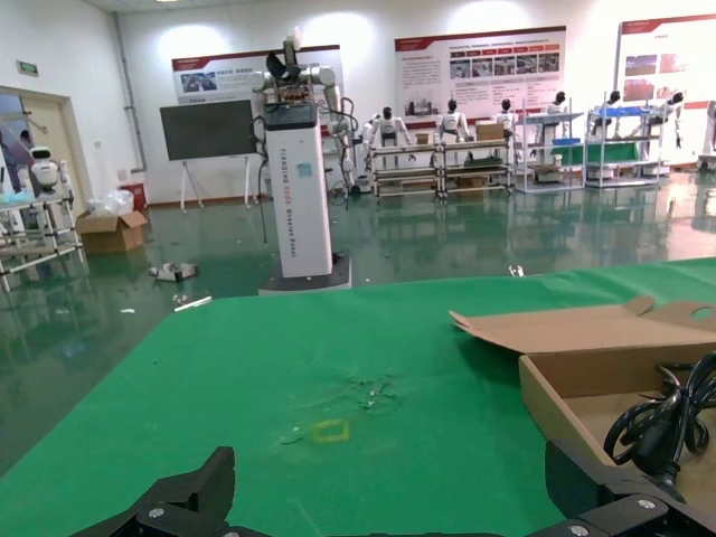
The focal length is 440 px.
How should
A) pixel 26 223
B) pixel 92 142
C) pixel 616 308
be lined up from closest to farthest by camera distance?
pixel 616 308
pixel 26 223
pixel 92 142

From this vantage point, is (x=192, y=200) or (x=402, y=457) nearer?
(x=402, y=457)

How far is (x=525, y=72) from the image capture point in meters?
6.38

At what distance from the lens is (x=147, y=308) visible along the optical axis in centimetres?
329.9

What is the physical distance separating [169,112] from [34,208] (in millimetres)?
2550

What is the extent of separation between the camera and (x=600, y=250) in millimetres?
3593

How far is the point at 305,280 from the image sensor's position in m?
2.77

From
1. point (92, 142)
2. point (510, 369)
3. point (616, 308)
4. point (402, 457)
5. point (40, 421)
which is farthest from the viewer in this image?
point (92, 142)

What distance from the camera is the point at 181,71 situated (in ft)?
21.30

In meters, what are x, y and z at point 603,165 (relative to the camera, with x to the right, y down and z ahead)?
(3.217, -1.311, 5.634)

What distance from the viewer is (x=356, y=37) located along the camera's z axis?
6.33 metres

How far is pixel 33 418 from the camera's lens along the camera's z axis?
6.957ft

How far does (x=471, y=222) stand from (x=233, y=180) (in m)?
3.92

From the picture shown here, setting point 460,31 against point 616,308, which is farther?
point 460,31

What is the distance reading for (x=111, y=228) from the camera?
4893 mm

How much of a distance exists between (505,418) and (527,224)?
4.32 metres

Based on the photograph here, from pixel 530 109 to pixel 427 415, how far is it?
696.9cm

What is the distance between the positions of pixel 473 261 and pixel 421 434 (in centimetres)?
321.7

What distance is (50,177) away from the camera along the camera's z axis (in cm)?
458.1

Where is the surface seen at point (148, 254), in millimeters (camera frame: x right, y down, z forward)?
(-2202, -126, 4656)

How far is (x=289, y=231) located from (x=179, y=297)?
4.257 feet

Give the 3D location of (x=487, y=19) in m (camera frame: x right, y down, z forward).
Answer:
(1.891, -3.529, 6.221)

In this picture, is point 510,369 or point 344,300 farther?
point 344,300
